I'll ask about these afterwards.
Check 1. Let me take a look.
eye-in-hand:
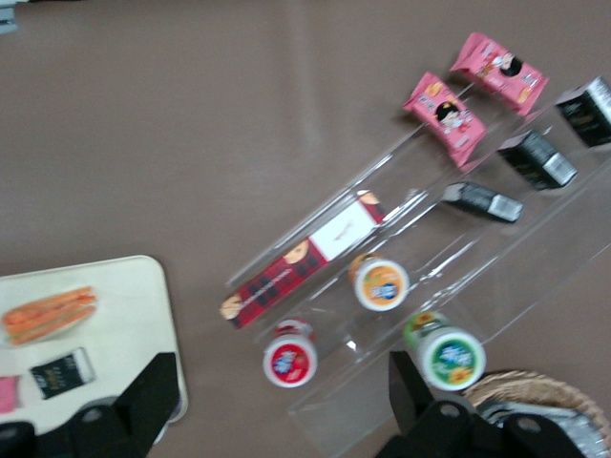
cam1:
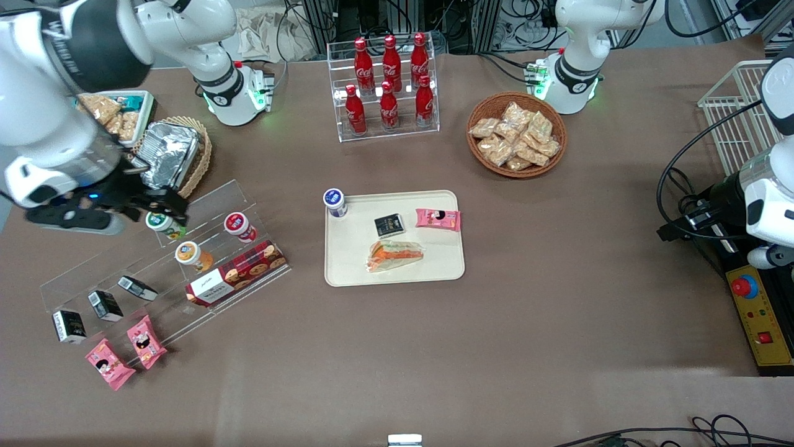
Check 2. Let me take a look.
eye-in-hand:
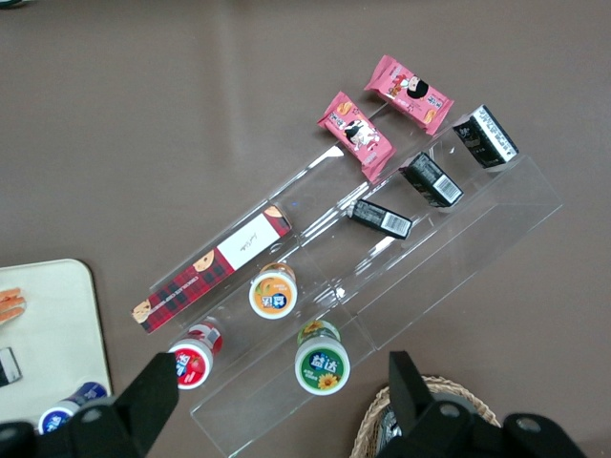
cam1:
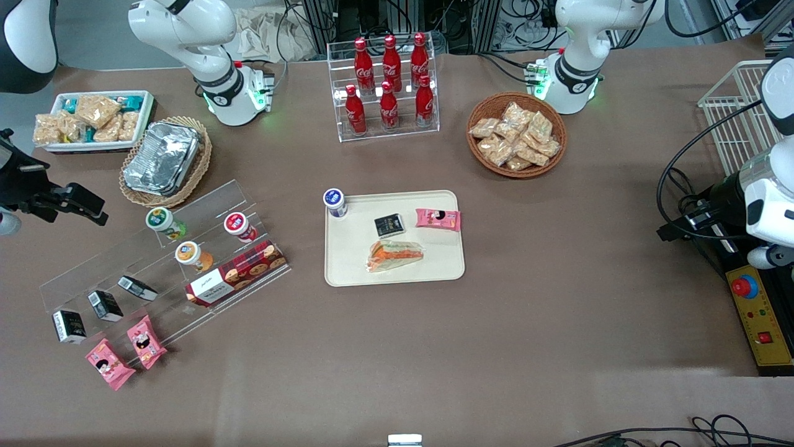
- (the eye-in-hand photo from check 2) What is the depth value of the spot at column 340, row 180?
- That's 0.586m.
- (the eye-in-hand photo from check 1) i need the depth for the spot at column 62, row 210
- Estimated at 0.565m.
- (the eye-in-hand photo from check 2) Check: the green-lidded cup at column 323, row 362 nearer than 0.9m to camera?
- Yes.
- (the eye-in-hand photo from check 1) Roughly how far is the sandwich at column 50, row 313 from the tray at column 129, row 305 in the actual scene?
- They're about 0.102m apart.
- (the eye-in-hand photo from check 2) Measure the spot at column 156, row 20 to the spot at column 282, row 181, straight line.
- About 0.319m.
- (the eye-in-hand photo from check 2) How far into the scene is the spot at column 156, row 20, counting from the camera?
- The depth is 0.569m.
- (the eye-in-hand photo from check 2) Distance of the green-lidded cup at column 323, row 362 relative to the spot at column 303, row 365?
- They're about 0.020m apart.
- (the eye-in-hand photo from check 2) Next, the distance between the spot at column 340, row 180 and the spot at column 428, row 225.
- About 0.159m, straight-line.
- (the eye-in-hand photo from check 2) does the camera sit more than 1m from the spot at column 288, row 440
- No.
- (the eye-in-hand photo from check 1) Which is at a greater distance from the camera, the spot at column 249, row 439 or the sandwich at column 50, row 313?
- The spot at column 249, row 439 is more distant.
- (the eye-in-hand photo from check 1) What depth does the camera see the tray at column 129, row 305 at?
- That's 0.569m.
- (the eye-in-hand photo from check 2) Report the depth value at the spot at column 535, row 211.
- Maybe 0.589m.
